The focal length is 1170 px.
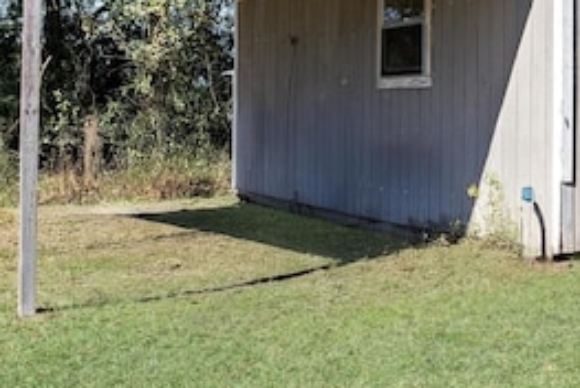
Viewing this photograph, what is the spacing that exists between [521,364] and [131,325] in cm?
181

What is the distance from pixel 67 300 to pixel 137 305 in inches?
15.9

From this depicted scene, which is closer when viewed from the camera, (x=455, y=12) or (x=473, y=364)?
(x=473, y=364)

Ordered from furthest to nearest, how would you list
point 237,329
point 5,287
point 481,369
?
point 5,287, point 237,329, point 481,369

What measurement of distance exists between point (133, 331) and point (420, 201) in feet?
11.5

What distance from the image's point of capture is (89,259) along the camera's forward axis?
761cm

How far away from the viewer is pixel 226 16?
46.6ft

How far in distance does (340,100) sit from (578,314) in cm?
466

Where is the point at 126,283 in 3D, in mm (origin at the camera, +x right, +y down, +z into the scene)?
(-870, 477, 6533)

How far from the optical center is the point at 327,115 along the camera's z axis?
990cm

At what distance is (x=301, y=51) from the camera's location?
1043 cm

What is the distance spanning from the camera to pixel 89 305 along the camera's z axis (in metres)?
5.85

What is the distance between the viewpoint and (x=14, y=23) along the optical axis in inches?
539

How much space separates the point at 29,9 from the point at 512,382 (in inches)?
113

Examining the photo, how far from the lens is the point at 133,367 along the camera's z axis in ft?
15.1

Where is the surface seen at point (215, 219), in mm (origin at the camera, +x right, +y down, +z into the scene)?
(-627, 212, 10177)

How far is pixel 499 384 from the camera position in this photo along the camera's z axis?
4.16m

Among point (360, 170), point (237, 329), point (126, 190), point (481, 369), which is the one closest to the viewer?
point (481, 369)

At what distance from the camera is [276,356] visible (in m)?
4.68

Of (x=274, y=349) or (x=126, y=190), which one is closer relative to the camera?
(x=274, y=349)

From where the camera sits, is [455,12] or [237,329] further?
[455,12]

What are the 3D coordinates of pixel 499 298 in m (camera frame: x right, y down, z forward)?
(1.02, 0.51, 5.67)

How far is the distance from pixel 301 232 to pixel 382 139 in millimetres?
932
